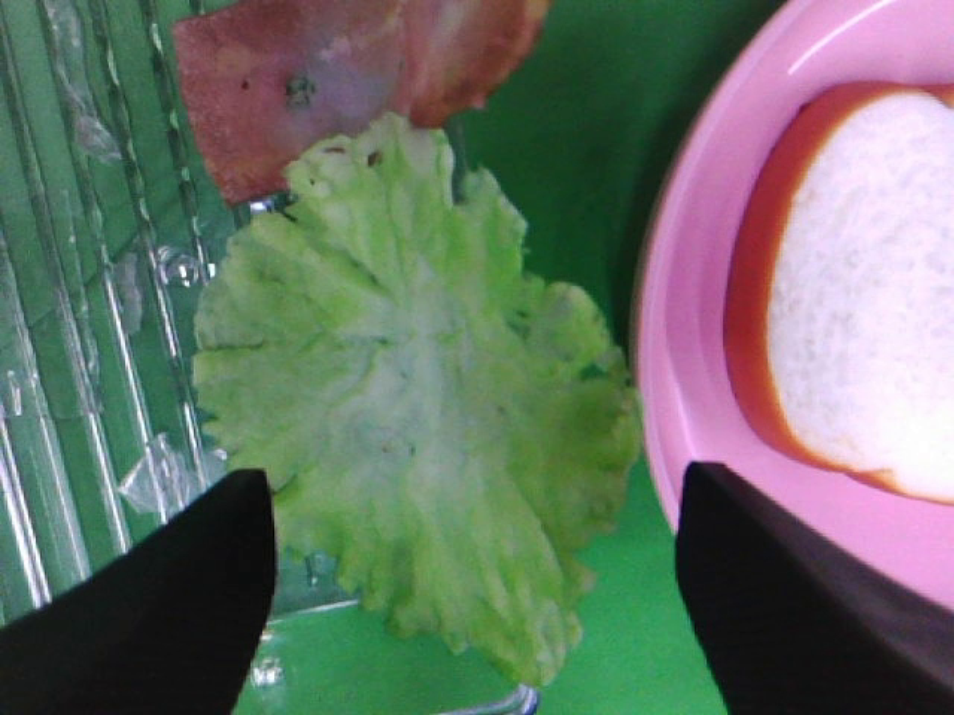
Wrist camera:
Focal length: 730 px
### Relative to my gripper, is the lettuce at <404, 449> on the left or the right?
left

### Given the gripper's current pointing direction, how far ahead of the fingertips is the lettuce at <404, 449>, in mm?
43 mm

